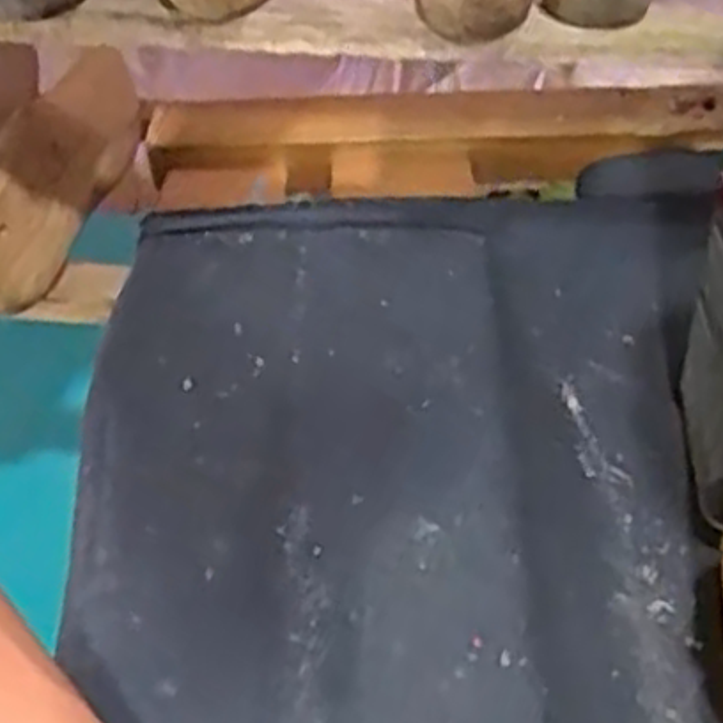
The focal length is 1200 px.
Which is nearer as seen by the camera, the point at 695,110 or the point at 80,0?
the point at 80,0

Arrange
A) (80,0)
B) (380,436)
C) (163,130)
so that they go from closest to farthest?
(80,0) < (380,436) < (163,130)

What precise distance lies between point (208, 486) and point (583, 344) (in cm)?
23.3

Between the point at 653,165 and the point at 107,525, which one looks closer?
the point at 107,525

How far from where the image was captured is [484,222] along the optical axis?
0.713 m

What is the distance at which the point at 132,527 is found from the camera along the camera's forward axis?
0.593 meters

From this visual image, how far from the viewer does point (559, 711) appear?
0.539 metres

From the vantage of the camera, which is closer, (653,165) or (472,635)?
(472,635)

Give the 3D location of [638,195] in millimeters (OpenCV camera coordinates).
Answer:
(168, -100, 719)

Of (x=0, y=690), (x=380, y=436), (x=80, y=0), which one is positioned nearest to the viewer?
(x=0, y=690)

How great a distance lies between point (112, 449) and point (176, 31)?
213mm

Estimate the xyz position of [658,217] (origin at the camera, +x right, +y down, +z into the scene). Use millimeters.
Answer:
(175, -85, 702)

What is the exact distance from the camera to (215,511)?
0.600 meters

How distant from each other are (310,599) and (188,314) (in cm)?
18.4

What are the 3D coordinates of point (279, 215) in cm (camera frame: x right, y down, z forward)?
(-5.0, -8.8, 72.0)

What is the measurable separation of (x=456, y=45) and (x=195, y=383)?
0.233 metres

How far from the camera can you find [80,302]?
0.707 m

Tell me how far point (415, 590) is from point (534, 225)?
24.8 cm

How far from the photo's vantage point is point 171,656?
1.834 feet

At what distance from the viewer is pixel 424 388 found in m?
0.640

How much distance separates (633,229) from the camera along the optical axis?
70.8cm

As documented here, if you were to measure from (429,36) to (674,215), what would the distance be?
8.78 inches

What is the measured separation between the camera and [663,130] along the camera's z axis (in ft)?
2.458
